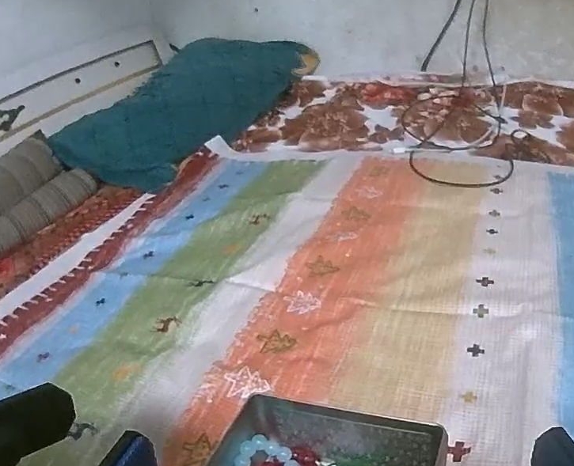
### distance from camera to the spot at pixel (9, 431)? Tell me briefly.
Looks like 11.0 cm.

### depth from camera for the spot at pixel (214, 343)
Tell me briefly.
Maybe 47.8 cm.

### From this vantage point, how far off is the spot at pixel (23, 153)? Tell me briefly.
It's 93.7 cm away.

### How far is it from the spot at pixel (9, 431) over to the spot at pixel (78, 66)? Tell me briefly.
124.0 cm or so.

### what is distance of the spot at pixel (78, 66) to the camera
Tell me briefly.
Depth: 114.5 cm.

